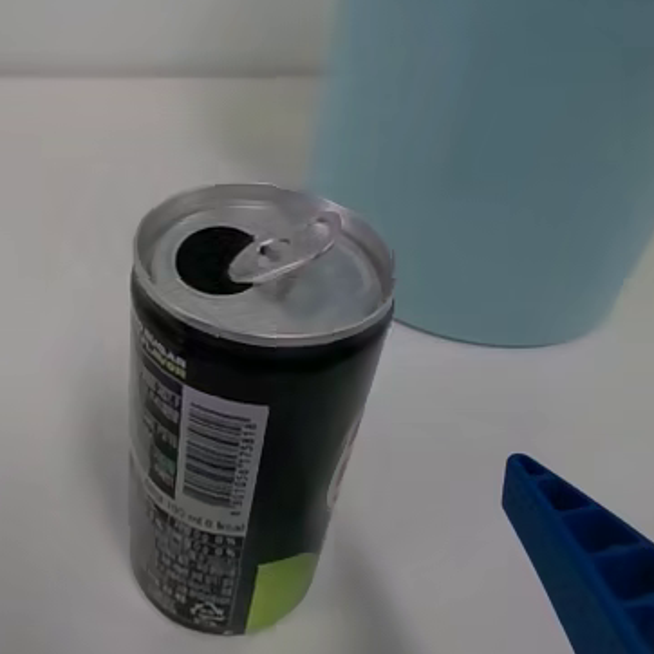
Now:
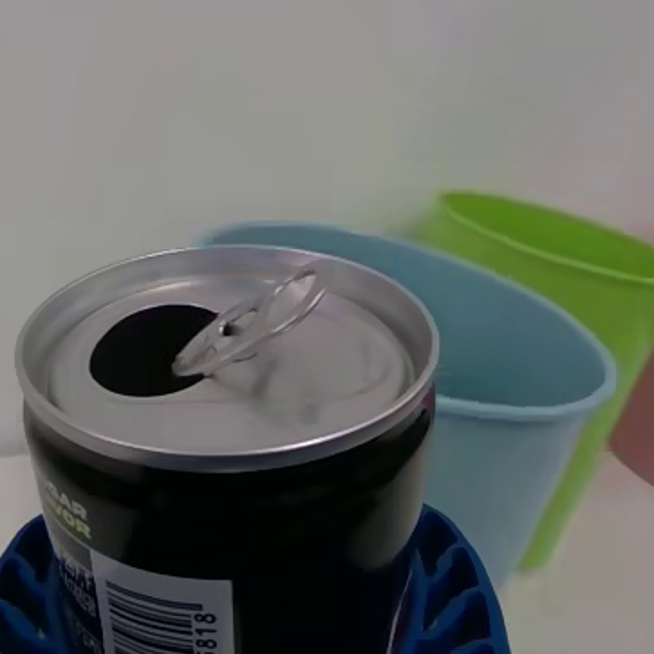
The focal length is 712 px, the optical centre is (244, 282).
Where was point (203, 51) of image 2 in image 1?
out of view
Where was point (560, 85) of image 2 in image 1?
out of view
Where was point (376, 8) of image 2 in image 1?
out of view
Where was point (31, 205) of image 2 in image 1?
out of view
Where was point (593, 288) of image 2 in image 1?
out of view
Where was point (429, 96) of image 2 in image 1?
out of view
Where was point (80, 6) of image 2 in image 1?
out of view
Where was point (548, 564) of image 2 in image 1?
out of view
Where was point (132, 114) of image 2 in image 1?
out of view
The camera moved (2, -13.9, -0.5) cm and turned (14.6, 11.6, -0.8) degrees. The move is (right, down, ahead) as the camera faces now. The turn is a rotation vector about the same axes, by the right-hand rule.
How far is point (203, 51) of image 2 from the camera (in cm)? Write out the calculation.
In image 1: out of view, so can't triangulate
Depth by eye ≈ 42.6 cm
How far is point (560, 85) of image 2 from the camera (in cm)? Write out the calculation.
In image 1: out of view, so can't triangulate
Depth by eye ≈ 52.5 cm
